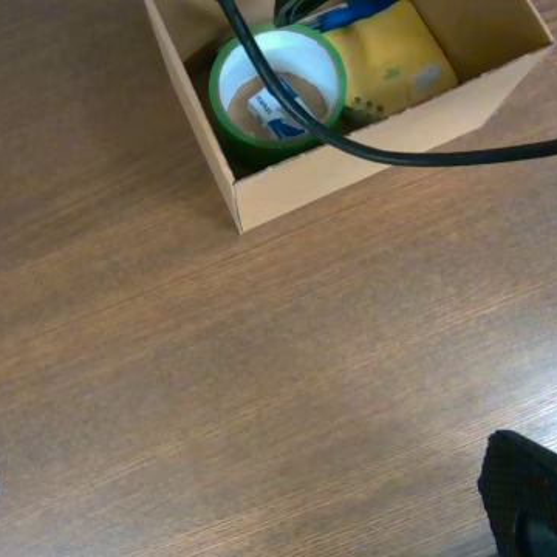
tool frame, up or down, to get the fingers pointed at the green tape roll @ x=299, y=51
up

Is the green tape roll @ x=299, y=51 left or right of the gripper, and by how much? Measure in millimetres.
right 38

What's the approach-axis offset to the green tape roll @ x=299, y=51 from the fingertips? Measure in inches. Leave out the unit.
12.0

